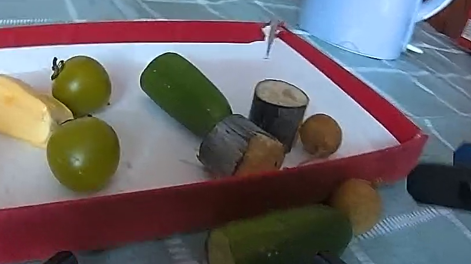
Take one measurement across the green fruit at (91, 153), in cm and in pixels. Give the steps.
Real span ~ 3.4 cm
Edge pixels: (48, 162), (119, 148)
Span in pixels = sqrt((119 - 48)**2 + (162 - 148)**2) = 72 px
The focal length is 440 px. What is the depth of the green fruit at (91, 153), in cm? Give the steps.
Distance from the camera = focal length * real span / span in pixels = 440 * 3.4 / 72 = 20.8 cm
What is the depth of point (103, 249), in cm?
18.4
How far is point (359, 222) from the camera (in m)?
0.210
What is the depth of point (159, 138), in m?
0.259
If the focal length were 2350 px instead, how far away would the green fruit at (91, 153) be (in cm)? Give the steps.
Distance from the camera = focal length * real span / span in pixels = 2350 * 3.4 / 72 = 111.0 cm
